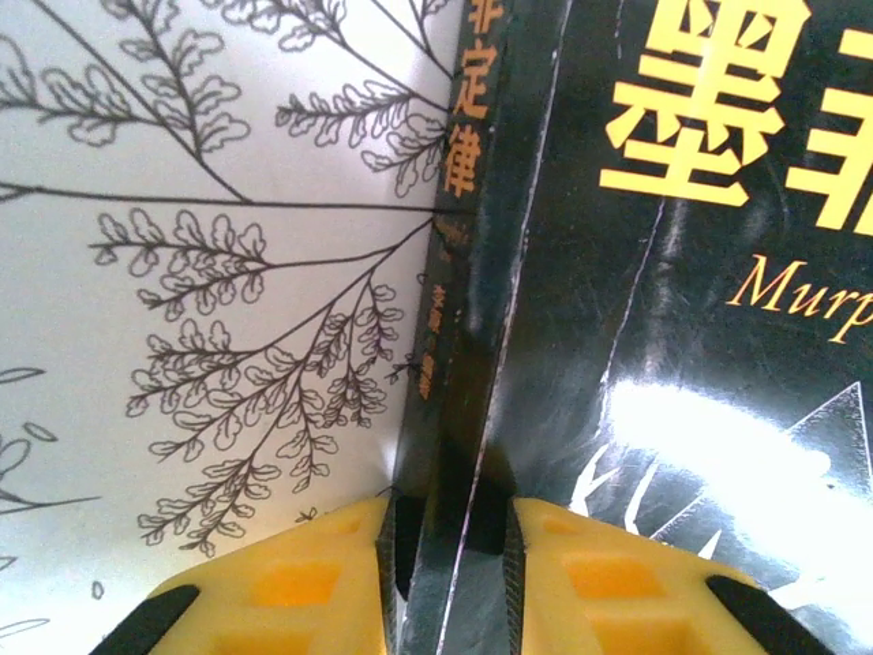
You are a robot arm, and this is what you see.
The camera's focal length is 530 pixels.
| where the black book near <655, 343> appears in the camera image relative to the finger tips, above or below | above |
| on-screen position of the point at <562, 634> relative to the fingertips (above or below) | below |
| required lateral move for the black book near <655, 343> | right |
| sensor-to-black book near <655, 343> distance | 8.4 cm |
